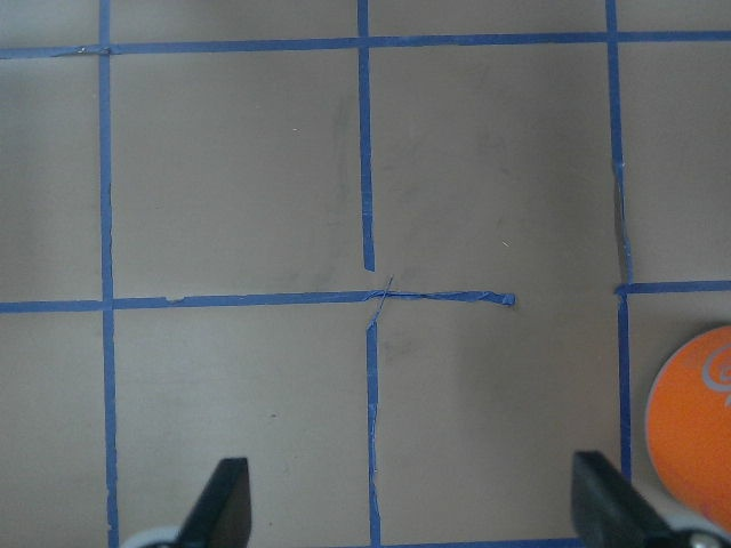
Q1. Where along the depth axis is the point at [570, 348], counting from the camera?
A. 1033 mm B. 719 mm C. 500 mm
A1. C.

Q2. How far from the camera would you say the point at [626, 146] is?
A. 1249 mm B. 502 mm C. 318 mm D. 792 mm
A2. B.

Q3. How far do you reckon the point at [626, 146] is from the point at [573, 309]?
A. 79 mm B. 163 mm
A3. B.

